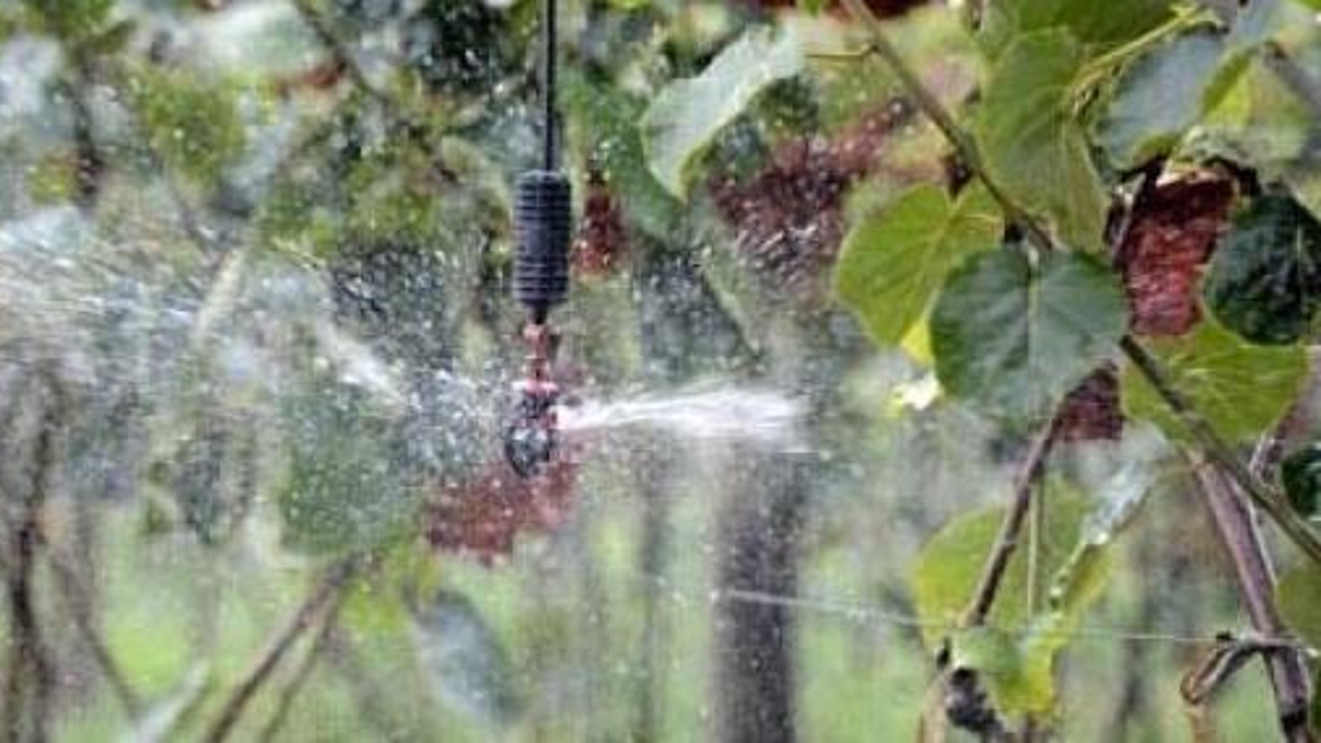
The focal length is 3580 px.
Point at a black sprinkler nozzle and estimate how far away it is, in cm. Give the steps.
Pixel: (540, 241)
Edges: (540, 320), (542, 171)
Span in pixels = sqrt((542 - 540)^2 + (320 - 171)^2) = 149 px
True span ≈ 6.9 cm
Depth = focal length * true span / span in pixels = 3580 * 6.9 / 149 = 165.8 cm
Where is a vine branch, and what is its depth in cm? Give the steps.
Pixel: (1259, 597)
Edges: (1212, 464), (1309, 741)
Span in pixels = sqrt((1309 - 1212)^2 + (741 - 464)^2) = 293 px
True span ≈ 13.2 cm
Depth = focal length * true span / span in pixels = 3580 * 13.2 / 293 = 161.3 cm
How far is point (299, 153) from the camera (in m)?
1.988
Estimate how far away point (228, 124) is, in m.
2.004
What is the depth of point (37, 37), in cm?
204.4
